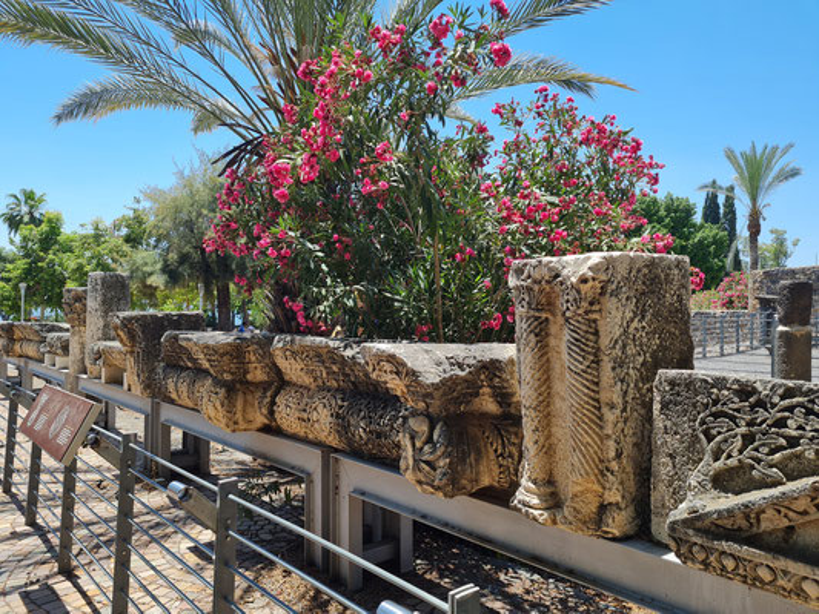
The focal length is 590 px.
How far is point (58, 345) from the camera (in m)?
6.109
